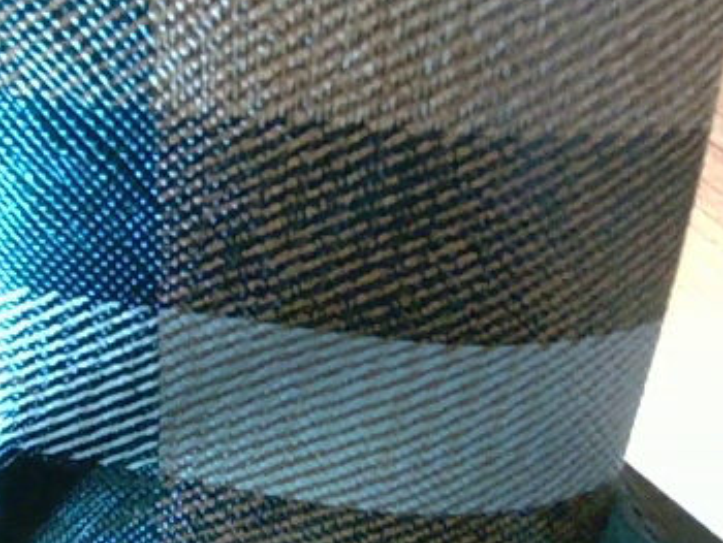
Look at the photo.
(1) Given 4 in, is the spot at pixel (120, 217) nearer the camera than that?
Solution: yes
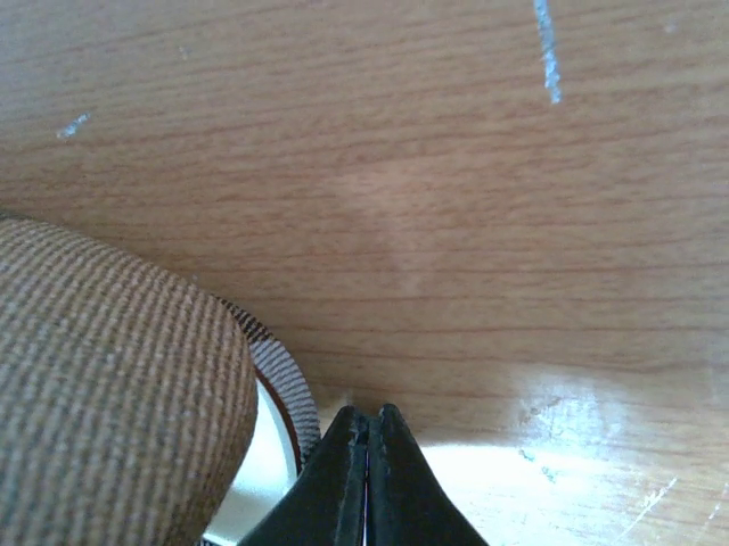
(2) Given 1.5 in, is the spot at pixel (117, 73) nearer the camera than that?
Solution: no
